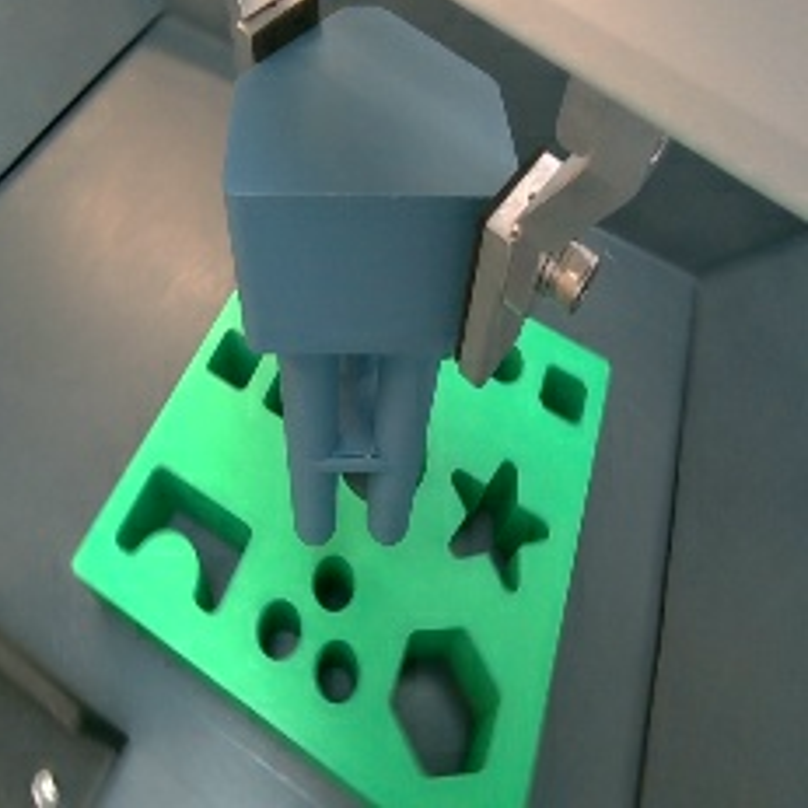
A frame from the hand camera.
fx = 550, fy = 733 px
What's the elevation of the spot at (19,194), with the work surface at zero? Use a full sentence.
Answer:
Measured up from the work surface, the spot at (19,194) is at 0.000 m.
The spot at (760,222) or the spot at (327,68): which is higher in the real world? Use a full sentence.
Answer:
The one that's higher is the spot at (327,68).
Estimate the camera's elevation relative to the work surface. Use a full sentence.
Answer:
The camera is 0.327 m above the work surface.
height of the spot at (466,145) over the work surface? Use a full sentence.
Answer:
Relative to the work surface, the height of the spot at (466,145) is 0.243 m.
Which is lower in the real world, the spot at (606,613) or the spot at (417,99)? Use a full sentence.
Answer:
Of the spot at (606,613) and the spot at (417,99), the spot at (606,613) is lower.
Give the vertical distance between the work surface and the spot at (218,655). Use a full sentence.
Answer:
The spot at (218,655) is 0.050 m above the work surface.
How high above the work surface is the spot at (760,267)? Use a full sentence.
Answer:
Measured up from the work surface, the spot at (760,267) is at 0.045 m.
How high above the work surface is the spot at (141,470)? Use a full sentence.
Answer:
Measured up from the work surface, the spot at (141,470) is at 0.050 m.
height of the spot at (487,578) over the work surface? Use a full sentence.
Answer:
Relative to the work surface, the height of the spot at (487,578) is 0.050 m.
